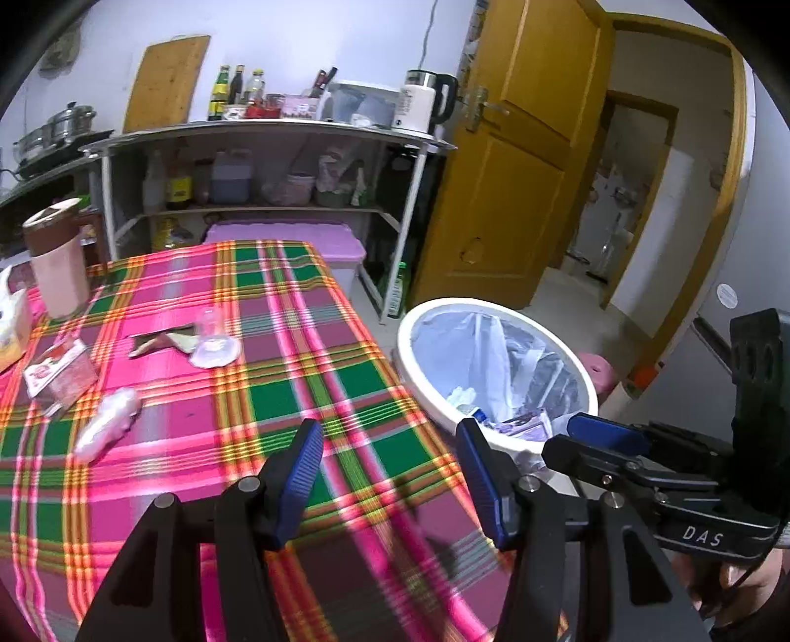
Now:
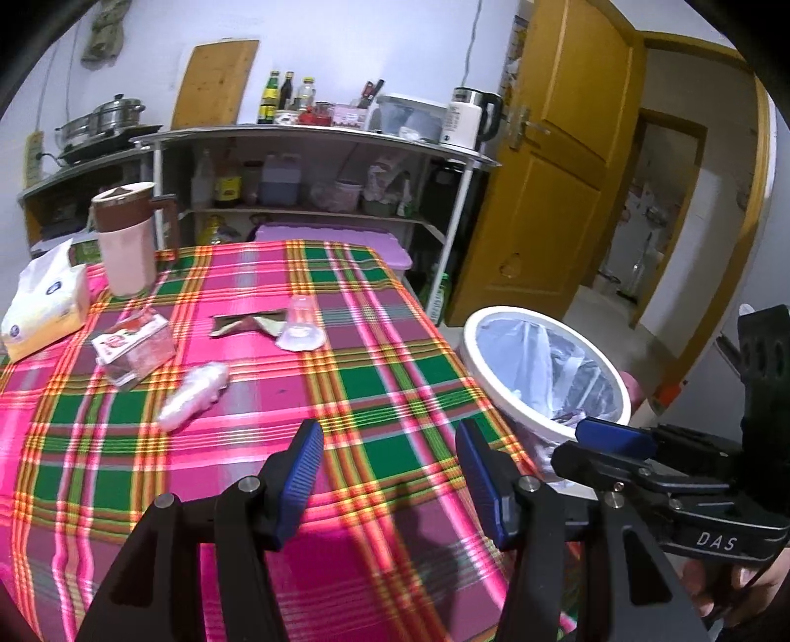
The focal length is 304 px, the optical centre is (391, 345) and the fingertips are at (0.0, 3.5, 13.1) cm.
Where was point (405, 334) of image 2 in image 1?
[329, 339]
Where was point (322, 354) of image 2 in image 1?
[234, 369]
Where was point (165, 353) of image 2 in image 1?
[86, 380]
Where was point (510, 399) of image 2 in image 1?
[445, 409]
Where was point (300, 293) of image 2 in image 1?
[222, 301]
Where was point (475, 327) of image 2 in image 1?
[412, 325]
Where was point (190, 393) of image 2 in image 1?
[100, 424]
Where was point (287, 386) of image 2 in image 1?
[196, 409]
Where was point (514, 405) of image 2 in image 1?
[449, 416]
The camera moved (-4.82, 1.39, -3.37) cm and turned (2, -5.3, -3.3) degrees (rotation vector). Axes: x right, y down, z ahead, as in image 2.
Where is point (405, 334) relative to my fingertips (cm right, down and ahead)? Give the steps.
Match in image 1: (329, 339)
Lens distortion: small
With the camera's turn undone = (329, 339) rotated by (-2, 5.3, 3.3) degrees = (358, 347)
Shift in x = 358 - 405 = -47 px
Pixels from centre = 358 - 391 = -33 px
Depth = (focal length * move right - pixels from centre * move ahead) / shift = (304 * (-4.82) - (-33) * (-3.37)) / (-47) = (-1465.28 - 111.21) / (-47) = -1576.49 / (-47) = 33.5 cm
Right of the camera = (x - centre x) * depth / focal length = (405 - 391) * 33.5 / 304 = 1.5 cm
Down from the camera = (y - centre y) * depth / focal length = (334 - 345) * 33.5 / 304 = -1.2 cm
From the fingertips = (right, down, depth) - fingertips = (1.5, -1.2, 33.5) - (0.0, 3.5, 13.1) = (1.5, -4.7, 20.4) cm
Would closing now pinch that exact spot? no
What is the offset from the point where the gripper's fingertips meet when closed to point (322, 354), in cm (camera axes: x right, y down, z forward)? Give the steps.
Match in image 1: (234, 369)
Lens distortion: too large to triangulate
Estimated depth: about 27.9 cm
Right of the camera: about -6.5 cm
Down from the camera: about 0.8 cm
From the fingertips = (right, down, depth) - fingertips = (-6.5, 0.8, 27.9) - (0.0, 3.5, 13.1) = (-6.5, -2.7, 14.8) cm
Would closing now pinch that exact spot? no
